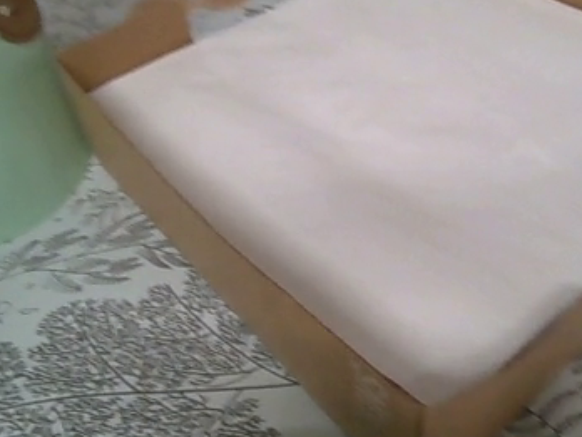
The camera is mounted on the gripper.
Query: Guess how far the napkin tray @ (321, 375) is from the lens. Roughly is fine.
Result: Along the camera's viewing axis, the napkin tray @ (321, 375) is 19 centimeters out.
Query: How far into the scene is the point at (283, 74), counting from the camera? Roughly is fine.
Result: The camera is separated from the point at (283, 74) by 27 centimeters.
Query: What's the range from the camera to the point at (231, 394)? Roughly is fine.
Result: The distance from the camera to the point at (231, 394) is 22 centimeters.
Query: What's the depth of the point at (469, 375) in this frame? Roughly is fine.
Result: The distance from the camera to the point at (469, 375) is 17 centimeters.
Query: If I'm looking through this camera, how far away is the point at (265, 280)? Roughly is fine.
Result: Along the camera's viewing axis, the point at (265, 280) is 18 centimeters out.
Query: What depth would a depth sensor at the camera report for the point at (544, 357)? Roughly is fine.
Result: From the lens, the point at (544, 357) is about 17 centimeters away.
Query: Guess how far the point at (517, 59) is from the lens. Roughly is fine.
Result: From the look of it, the point at (517, 59) is 26 centimeters from the camera.
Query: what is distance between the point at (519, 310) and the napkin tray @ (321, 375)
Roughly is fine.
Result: The real-world distance between the point at (519, 310) and the napkin tray @ (321, 375) is approximately 6 centimeters.
